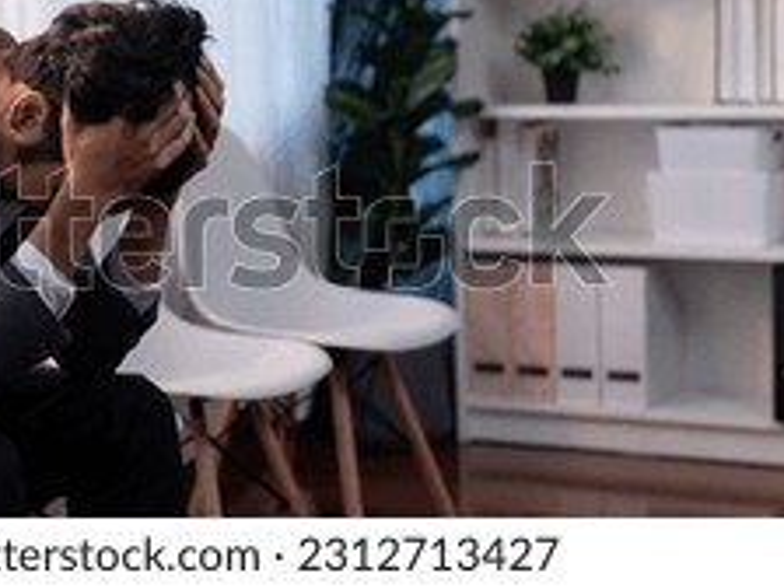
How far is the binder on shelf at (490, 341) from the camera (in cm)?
395.3
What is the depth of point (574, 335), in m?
3.857
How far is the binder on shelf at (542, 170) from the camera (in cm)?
407.0
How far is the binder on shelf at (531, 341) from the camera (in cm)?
390.0
